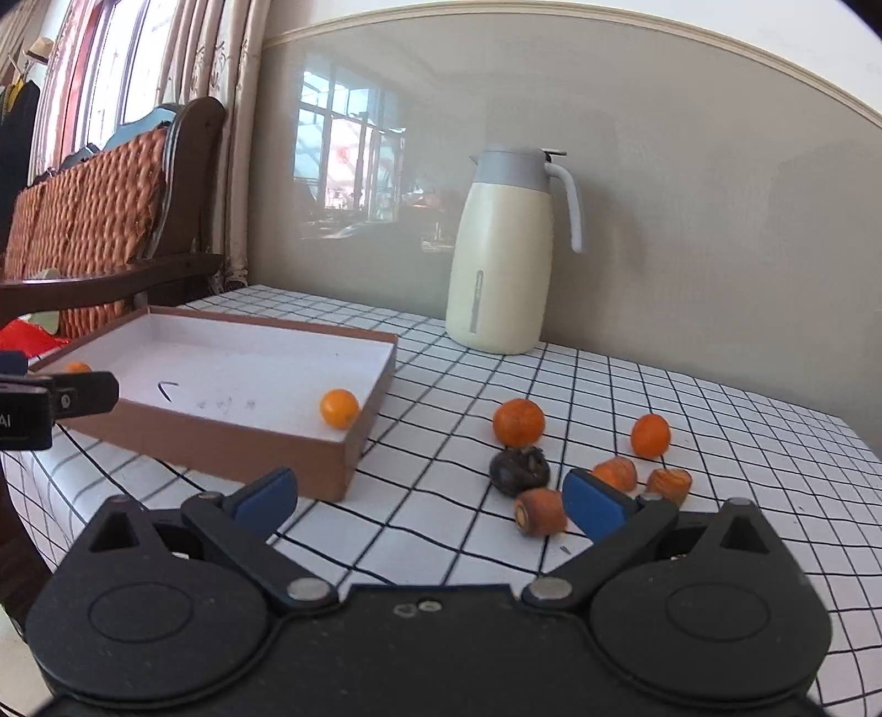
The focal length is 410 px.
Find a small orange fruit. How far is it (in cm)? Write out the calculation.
Location: (519, 422)
Edges: (493, 423), (544, 423)
Apparent size = 544 - 493 = 51 px
Physical size ≈ 4.2 cm
Distance from the camera = focal length · physical size / apparent size = 410 · 4.2 / 51 = 33.8 cm
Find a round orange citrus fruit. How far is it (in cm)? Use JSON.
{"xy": [650, 434], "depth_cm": 31.1}
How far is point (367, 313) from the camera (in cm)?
64.5
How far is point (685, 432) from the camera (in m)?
0.377
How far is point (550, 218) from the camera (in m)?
0.484
